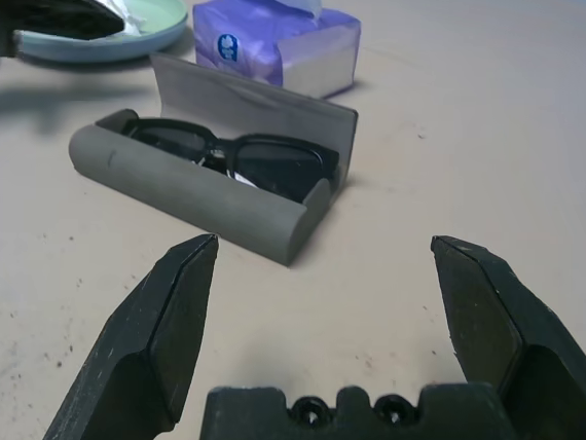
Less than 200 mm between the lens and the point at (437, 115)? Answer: no
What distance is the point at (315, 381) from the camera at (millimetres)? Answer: About 165 mm from the camera.
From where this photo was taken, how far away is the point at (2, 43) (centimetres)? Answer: Around 26.6 cm.
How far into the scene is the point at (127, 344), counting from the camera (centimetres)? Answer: 7.5 cm or so.
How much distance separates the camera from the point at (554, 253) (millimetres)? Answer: Around 240 mm.
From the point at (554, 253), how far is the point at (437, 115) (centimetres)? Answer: That's roughly 16.8 cm.
